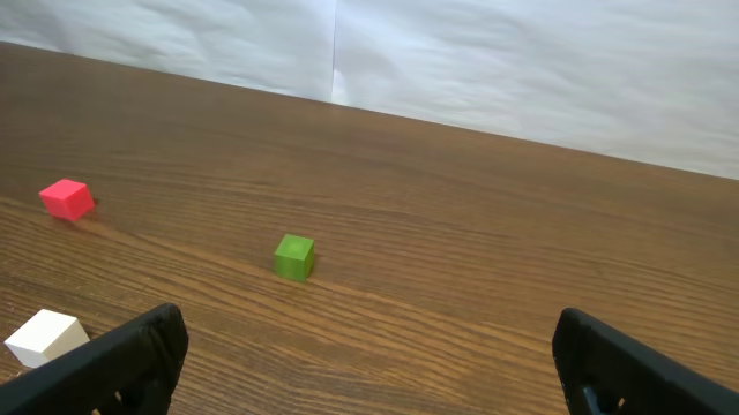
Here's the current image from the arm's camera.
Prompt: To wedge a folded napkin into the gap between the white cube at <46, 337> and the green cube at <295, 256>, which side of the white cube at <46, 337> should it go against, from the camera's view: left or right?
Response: Right

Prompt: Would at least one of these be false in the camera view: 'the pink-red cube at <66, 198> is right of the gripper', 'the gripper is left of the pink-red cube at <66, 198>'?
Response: Yes

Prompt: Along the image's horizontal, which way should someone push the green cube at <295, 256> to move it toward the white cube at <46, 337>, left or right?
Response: Left

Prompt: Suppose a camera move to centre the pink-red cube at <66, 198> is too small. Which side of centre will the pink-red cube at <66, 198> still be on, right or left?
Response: Left

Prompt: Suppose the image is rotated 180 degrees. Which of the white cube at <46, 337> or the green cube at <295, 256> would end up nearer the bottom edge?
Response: The green cube

